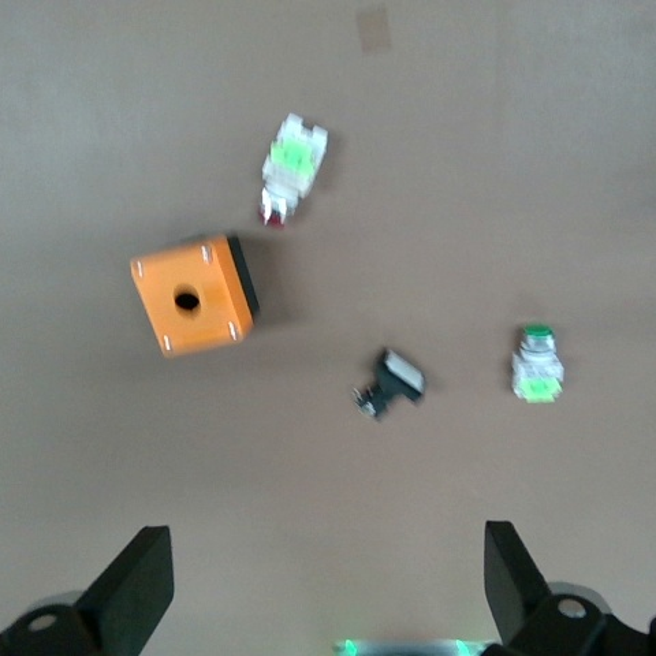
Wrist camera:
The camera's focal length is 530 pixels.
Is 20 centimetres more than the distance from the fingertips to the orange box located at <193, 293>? No.
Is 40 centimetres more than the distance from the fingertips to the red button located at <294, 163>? Yes.
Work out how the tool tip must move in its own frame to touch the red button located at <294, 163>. Left 4.5 centimetres / up 17.3 centimetres / forward 26.6 centimetres.
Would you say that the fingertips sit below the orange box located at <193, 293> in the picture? Yes.
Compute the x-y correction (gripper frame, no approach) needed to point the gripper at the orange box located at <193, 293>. Left 12.7 centimetres / up 7.2 centimetres.
